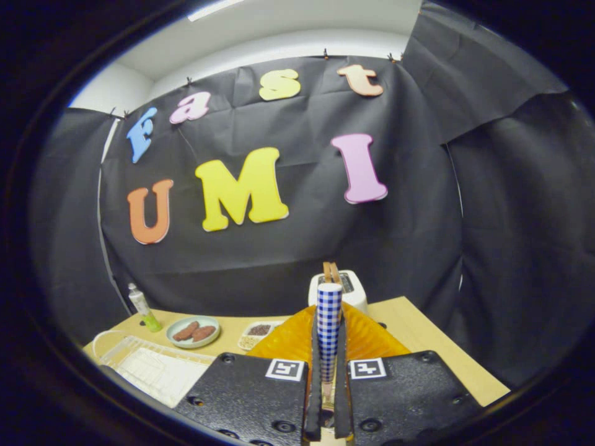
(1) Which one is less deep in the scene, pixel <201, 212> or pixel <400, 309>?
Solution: Checking pixel <201, 212> against pixel <400, 309>, the one with less depth is pixel <400, 309>.
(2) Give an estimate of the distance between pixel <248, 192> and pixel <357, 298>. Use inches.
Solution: Pixel <357, 298> lies at a distance from pixel <248, 192> of about 21.6in.
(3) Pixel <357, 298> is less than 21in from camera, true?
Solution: Yes.
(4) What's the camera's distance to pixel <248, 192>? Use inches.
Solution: Relative to the camera, pixel <248, 192> sits at a depth of 28.0in.
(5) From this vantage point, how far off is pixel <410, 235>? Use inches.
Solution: In camera coordinates, pixel <410, 235> has a depth of 26.2in.
